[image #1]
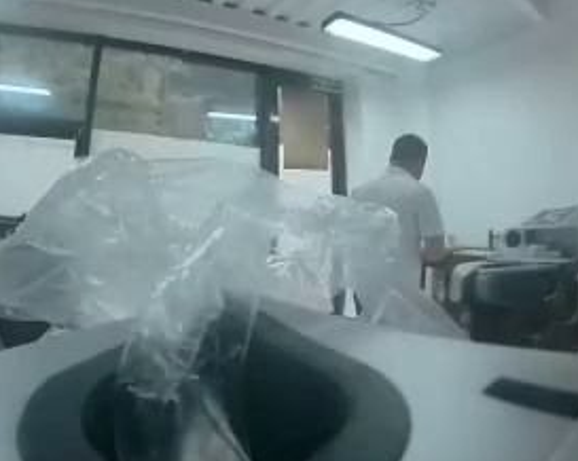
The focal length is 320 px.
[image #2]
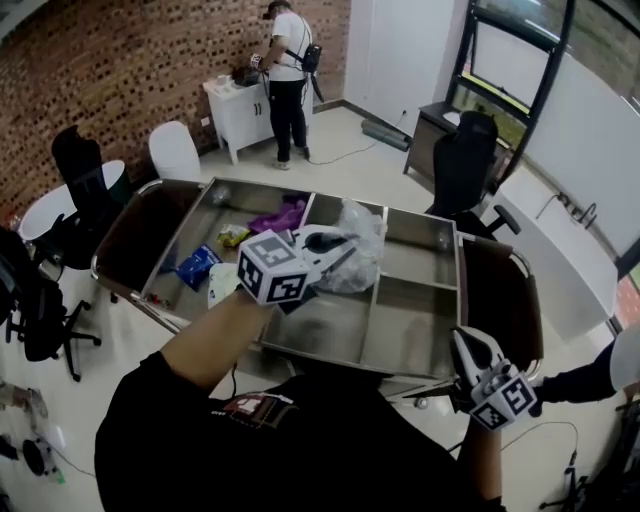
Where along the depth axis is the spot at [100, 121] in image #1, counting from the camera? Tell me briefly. The camera is 2.08m from the spot at [100, 121] in image #1.
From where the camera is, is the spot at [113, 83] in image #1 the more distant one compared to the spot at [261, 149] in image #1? no
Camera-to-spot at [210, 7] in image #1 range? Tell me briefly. The camera is 2.10m from the spot at [210, 7] in image #1.
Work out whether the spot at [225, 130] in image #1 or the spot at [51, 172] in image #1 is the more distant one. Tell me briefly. The spot at [225, 130] in image #1 is the farther one.
